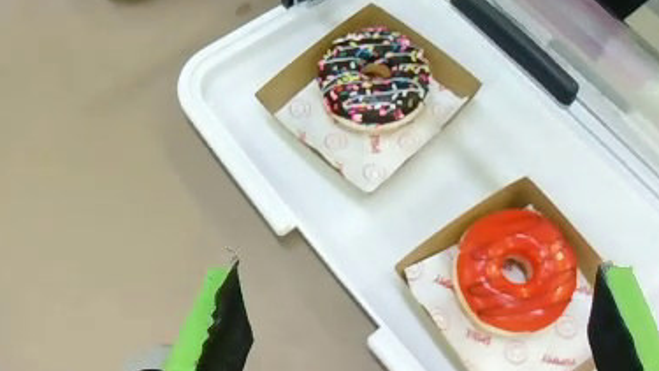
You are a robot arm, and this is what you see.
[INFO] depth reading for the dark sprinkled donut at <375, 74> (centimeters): 53.1
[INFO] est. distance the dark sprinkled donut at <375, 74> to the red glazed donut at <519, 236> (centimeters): 18.0
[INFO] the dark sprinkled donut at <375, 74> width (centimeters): 9.1
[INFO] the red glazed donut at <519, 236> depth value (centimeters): 45.1
